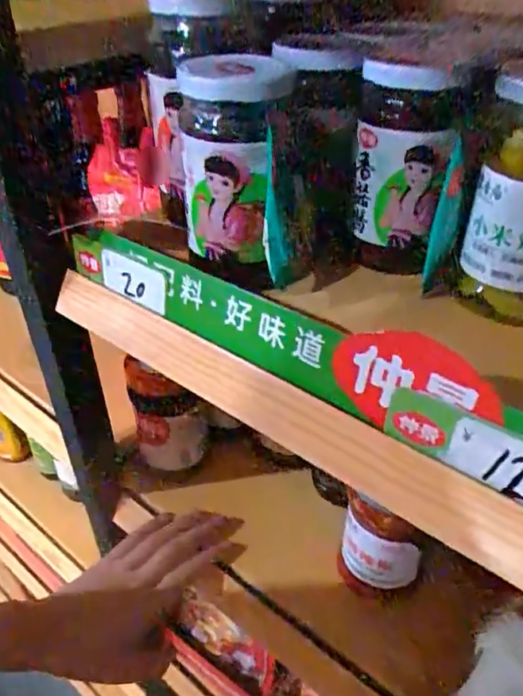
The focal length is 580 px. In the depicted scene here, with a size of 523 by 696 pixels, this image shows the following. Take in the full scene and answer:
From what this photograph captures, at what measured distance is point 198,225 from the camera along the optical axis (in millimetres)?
317

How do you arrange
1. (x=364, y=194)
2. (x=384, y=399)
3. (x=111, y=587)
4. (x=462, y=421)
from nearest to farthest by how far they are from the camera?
(x=462, y=421), (x=384, y=399), (x=364, y=194), (x=111, y=587)

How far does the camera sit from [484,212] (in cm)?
29.0

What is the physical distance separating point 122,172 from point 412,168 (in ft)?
1.210

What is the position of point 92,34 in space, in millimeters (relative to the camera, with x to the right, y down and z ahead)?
(-112, -208, 385)

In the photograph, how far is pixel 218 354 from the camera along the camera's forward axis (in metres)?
0.307

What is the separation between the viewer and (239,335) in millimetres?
299

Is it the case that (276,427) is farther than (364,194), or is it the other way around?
(364,194)

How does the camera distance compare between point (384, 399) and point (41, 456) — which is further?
point (41, 456)

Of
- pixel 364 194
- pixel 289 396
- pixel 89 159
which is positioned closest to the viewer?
pixel 289 396

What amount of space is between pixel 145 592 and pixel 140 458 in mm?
117

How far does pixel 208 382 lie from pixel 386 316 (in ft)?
0.364

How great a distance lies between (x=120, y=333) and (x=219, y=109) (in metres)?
0.144

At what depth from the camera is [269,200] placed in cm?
28.9

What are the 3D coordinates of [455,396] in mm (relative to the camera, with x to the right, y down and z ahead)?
(79, 20, 234)

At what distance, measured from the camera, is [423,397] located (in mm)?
241

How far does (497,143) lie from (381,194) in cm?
7.0

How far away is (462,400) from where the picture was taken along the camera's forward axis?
9.17 inches

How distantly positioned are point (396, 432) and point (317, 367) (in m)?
0.048

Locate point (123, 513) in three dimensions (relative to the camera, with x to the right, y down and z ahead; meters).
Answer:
(-0.121, 0.145, 0.501)

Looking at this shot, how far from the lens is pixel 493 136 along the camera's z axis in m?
0.269

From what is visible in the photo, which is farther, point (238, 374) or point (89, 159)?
point (89, 159)

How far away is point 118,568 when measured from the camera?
0.437 m
